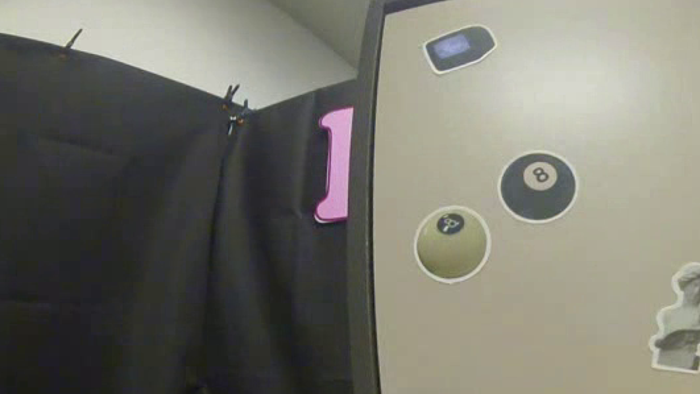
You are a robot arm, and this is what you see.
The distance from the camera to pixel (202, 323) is 107.9 cm.
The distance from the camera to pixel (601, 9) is 24.2 cm.
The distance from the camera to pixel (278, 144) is 119.2 cm.
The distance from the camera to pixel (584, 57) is 23.5 cm.
